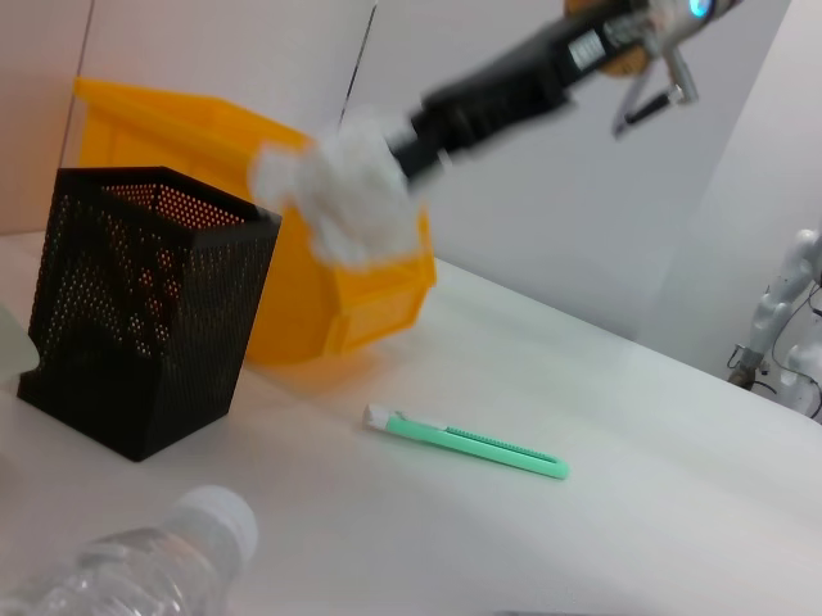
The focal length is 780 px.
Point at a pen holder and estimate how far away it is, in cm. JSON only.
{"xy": [158, 257], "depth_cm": 31.5}
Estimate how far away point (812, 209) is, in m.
2.24
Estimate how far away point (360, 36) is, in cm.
85.7
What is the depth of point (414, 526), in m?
0.36
